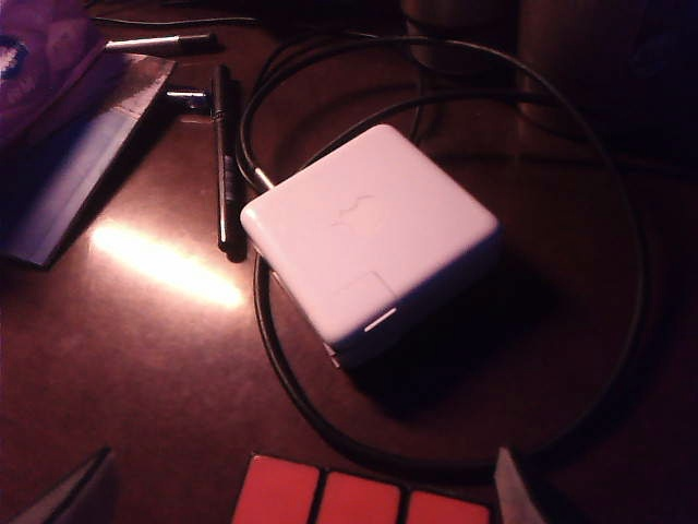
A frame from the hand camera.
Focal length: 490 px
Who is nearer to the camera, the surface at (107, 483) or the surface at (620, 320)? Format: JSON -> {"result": "surface at (107, 483)"}
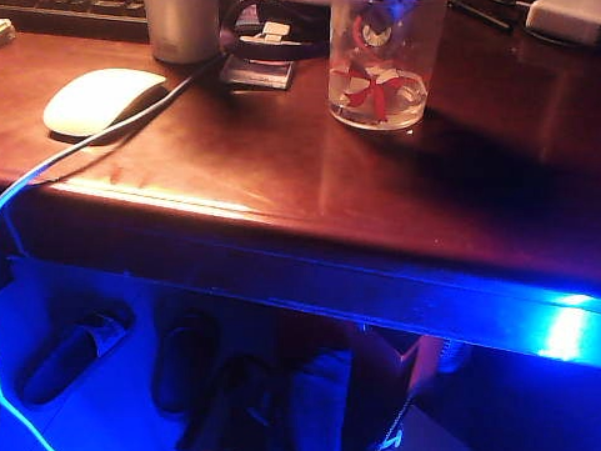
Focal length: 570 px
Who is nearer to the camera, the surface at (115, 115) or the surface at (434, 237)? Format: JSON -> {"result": "surface at (434, 237)"}
